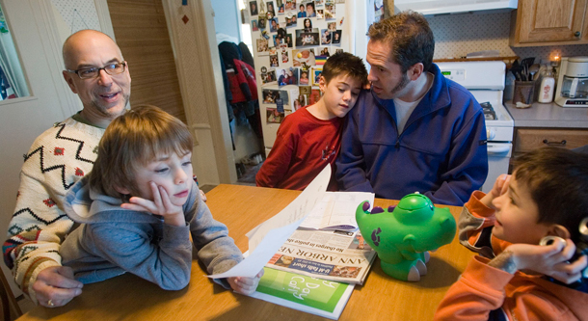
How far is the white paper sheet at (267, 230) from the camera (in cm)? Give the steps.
Edge pixels: (330, 165), (227, 277)
Real size ≈ 28.7 cm
Size in pixels = sqrt((330 - 227)^2 + (277 - 165)^2) = 152 px
Focal length ≈ 340 px
Depth = focal length * real size / size in pixels = 340 * 28.7 / 152 = 64.2 cm
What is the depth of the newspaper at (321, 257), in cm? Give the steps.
Edge pixels: (280, 247), (373, 263)
Real size ≈ 23.8 cm
Size in pixels = sqrt((373 - 280)^2 + (263 - 247)^2) = 94 px
Depth = focal length * real size / size in pixels = 340 * 23.8 / 94 = 86.1 cm
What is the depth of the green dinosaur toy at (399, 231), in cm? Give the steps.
Edge pixels: (356, 223), (456, 223)
Real size ≈ 21.5 cm
Size in pixels = 456 - 356 = 100 px
Depth = focal length * real size / size in pixels = 340 * 21.5 / 100 = 73.1 cm
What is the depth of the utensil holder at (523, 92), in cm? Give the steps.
Edge pixels: (523, 80), (523, 103)
Real size ≈ 15.2 cm
Size in pixels = 103 - 80 = 23 px
Depth = focal length * real size / size in pixels = 340 * 15.2 / 23 = 224.7 cm
